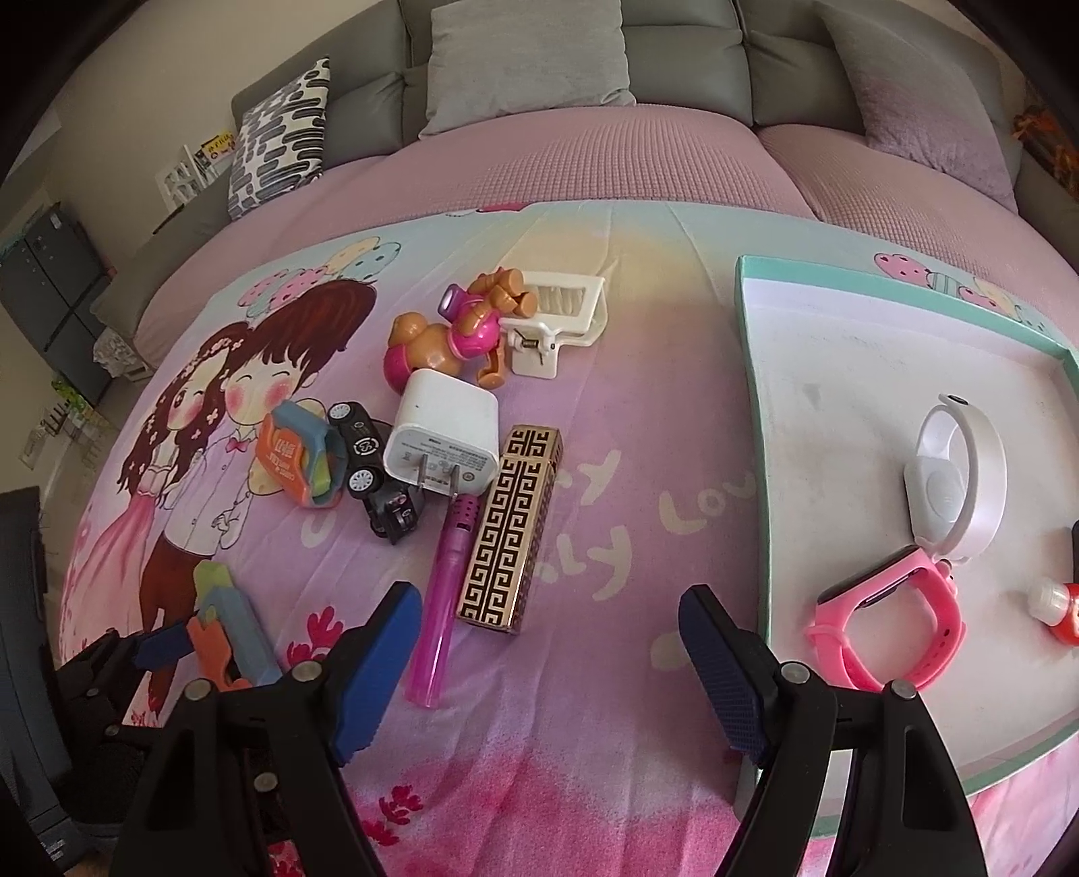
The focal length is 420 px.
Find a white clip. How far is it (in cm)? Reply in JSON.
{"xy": [553, 316], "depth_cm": 17.9}
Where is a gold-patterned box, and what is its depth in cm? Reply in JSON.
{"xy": [510, 532], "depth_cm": 14.5}
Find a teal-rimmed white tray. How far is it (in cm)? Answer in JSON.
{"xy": [762, 472], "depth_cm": 11.9}
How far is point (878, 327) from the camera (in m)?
0.163
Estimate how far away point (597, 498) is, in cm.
15.8
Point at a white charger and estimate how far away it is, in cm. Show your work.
Pixel: (442, 432)
Edges: (395, 418), (498, 453)
Size in pixels = √((498 − 395)² + (453 − 418)²) = 109 px
Actual size ≈ 3.9 cm
Distance = focal length × actual size ÷ size in pixels = 420 × 3.9 ÷ 109 = 15.0 cm
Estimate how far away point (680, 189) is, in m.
0.300
